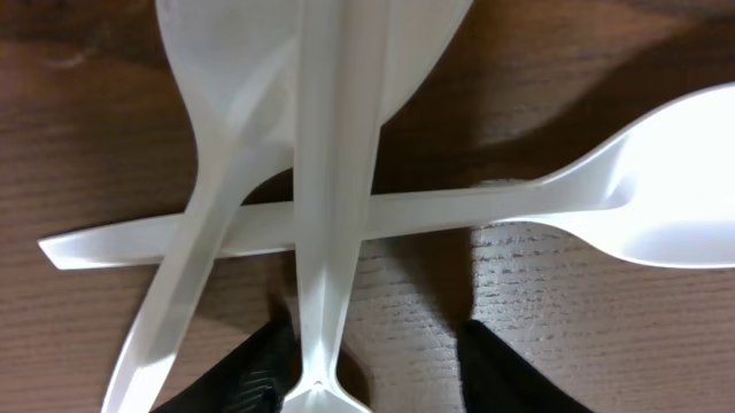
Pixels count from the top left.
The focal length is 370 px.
Prompt: Am I, at my fingertips, closer than 20 centimeters to the white spoon located at (641, 199)?
[A] No [B] Yes
Response: B

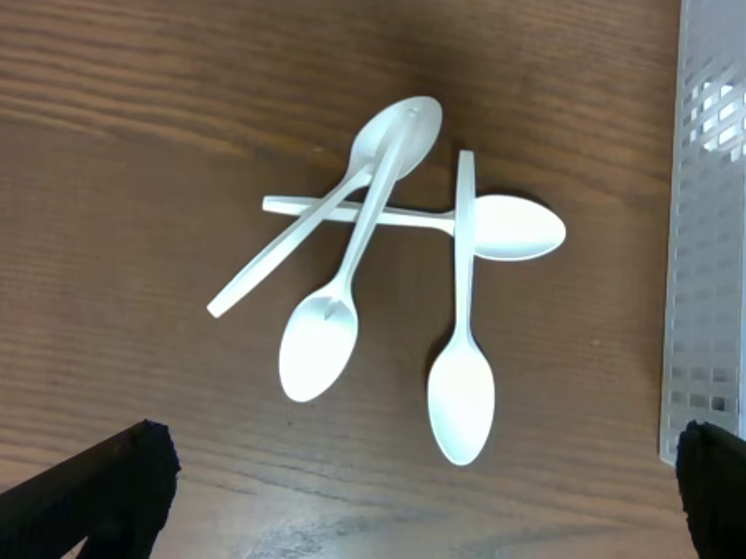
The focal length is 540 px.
Prompt: Am I, at my fingertips, closer than 14 centimeters to the white utensil located at (521, 230)?
[A] Yes [B] No
Response: B

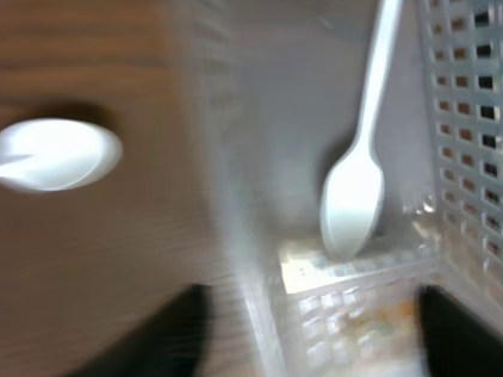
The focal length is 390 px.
Prompt: Am I, at my fingertips, closer than 8 centimeters to the white spoon located at (352, 192)?
[A] No [B] Yes
Response: A

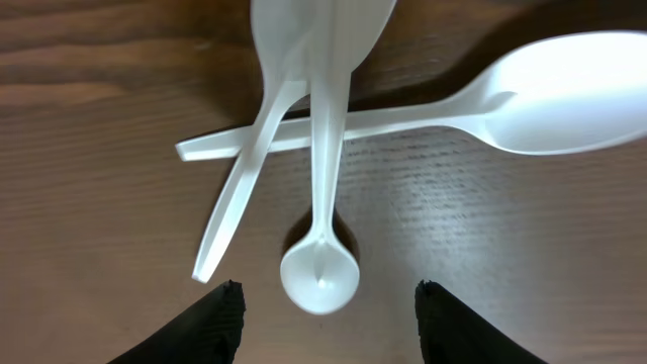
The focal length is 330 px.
Prompt: Am I, at my fingertips, closer than 5 centimeters to the white spoon located at (573, 76)?
[A] Yes [B] No
Response: B

